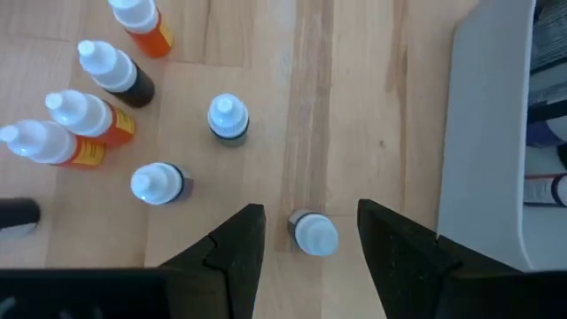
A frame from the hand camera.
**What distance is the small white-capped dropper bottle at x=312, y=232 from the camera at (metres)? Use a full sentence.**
Seen from the camera, the small white-capped dropper bottle at x=312, y=232 lies at a depth of 0.12 metres.

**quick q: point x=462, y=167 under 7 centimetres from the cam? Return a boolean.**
false

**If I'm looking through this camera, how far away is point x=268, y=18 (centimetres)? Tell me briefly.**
From the lens, point x=268, y=18 is about 16 centimetres away.

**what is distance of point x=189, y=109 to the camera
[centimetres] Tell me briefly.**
Along the camera's viewing axis, point x=189, y=109 is 15 centimetres out.

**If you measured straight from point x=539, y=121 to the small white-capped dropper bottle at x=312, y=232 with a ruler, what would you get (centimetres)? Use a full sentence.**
The 3D distance between point x=539, y=121 and the small white-capped dropper bottle at x=312, y=232 comes to 14 centimetres.

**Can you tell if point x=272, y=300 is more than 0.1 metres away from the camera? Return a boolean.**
true

